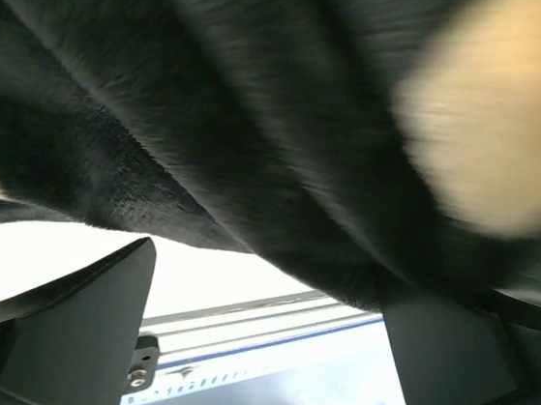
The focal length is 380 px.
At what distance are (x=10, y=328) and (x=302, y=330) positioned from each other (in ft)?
1.08

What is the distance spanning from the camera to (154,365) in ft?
0.98

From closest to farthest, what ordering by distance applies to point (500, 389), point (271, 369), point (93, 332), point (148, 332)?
point (500, 389)
point (93, 332)
point (148, 332)
point (271, 369)

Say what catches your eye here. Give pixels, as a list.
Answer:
- black fabric (244, 109)

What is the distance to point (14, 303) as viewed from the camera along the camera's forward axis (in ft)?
0.28

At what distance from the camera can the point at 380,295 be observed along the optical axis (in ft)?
0.45

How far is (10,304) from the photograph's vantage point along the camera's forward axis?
3.24 inches

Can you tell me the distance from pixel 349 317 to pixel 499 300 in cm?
31.5

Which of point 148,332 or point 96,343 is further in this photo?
point 148,332

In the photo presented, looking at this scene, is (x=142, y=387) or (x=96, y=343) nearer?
(x=96, y=343)

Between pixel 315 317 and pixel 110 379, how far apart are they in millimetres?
274

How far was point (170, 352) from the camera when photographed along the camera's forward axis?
30.9 centimetres

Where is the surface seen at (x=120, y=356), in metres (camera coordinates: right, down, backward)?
(-0.046, 0.047, -0.114)

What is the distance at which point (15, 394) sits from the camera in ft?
0.22

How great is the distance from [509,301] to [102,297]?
100mm

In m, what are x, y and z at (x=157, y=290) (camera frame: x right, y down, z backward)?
(-0.076, 0.058, -0.248)

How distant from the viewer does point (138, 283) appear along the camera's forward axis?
0.13 m

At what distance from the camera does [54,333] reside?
7.8 cm
